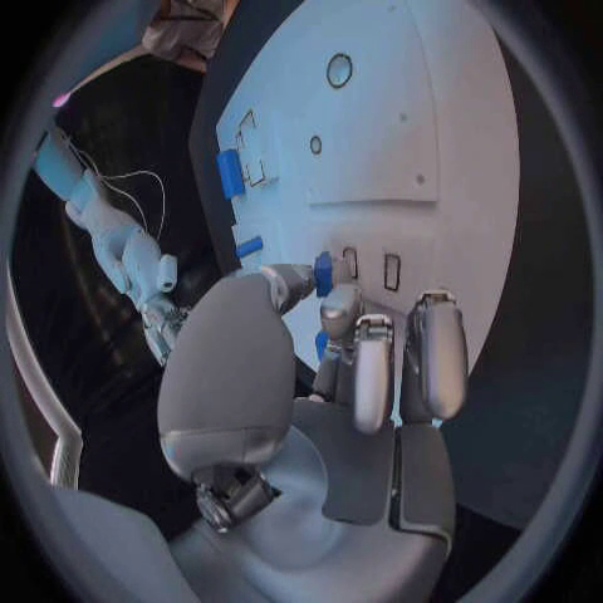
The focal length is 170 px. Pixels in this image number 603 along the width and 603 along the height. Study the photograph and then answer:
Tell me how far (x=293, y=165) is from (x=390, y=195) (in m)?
0.101

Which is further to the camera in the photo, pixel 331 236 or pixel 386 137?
pixel 331 236

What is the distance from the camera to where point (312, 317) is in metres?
0.239

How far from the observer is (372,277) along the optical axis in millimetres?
133

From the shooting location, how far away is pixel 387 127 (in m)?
0.077

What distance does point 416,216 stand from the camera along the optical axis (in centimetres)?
9.2

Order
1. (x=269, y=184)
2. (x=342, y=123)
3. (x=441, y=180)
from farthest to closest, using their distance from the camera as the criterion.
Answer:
(x=269, y=184), (x=342, y=123), (x=441, y=180)

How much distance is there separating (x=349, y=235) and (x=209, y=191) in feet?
1.526

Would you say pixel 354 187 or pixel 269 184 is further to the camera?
pixel 269 184

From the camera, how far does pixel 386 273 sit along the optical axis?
0.400ft

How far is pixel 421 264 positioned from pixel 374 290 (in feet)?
0.143

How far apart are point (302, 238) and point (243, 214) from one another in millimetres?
161

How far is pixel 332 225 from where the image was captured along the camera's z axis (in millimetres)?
147

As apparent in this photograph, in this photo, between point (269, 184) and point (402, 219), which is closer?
point (402, 219)

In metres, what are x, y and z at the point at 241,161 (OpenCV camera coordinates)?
(-0.094, -0.166, 0.208)

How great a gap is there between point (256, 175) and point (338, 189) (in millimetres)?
107

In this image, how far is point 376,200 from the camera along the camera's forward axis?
0.108m

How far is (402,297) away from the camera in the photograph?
0.118 metres

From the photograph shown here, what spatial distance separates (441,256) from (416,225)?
0.024m

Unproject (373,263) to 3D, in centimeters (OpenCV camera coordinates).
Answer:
(5.4, -2.4, 12.7)

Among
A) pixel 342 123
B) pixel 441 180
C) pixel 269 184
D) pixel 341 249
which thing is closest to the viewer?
pixel 441 180

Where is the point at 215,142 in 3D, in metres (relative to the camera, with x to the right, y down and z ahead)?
(-0.192, -0.272, 0.271)

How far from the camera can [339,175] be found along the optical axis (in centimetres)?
11.6
